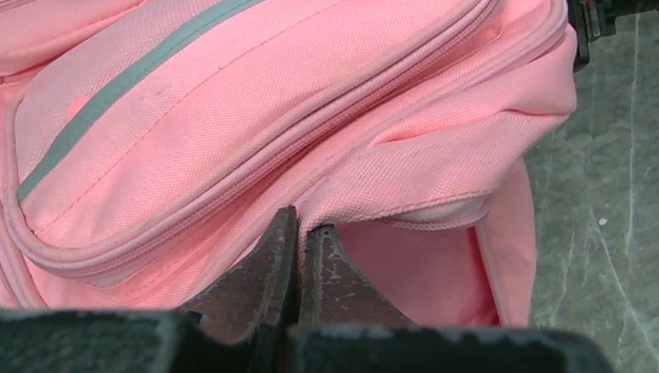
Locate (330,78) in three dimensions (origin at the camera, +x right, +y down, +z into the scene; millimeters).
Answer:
(0, -33, 159)

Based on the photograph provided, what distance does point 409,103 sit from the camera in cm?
15.6

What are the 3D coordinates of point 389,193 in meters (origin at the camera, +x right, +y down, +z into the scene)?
(0.016, 0.002, 0.137)

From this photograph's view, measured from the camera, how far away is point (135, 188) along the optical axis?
0.161m

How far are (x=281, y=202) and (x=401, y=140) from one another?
0.038 meters

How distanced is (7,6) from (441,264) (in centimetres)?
28.6

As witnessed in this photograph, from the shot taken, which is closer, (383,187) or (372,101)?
(383,187)

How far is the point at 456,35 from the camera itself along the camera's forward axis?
16.4 centimetres

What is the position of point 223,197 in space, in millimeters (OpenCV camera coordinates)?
(-31, 3, 154)

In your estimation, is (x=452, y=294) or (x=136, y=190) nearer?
(x=136, y=190)

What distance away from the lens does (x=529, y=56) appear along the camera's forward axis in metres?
0.166

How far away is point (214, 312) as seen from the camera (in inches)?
3.08

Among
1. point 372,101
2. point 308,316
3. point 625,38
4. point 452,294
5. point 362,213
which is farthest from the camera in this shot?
point 625,38

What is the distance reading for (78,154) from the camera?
17.3cm

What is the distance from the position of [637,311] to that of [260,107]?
40.2 cm

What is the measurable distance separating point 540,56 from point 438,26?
0.119ft

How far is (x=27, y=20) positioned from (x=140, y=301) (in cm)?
17.7

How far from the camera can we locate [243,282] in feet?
0.302

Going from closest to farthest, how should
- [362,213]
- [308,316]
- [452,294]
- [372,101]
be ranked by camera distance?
[308,316]
[362,213]
[372,101]
[452,294]

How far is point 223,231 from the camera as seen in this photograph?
0.161 m

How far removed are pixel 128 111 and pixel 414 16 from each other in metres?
0.098

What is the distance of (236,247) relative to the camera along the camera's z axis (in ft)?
0.506
